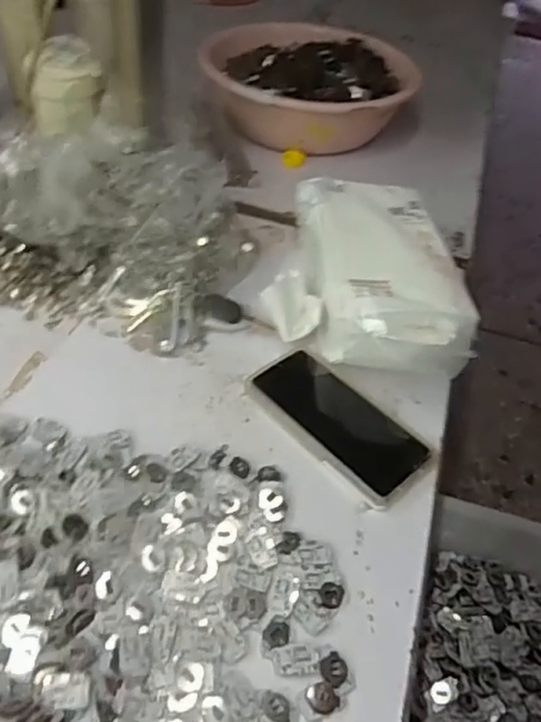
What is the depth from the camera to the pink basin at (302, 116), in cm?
97.0
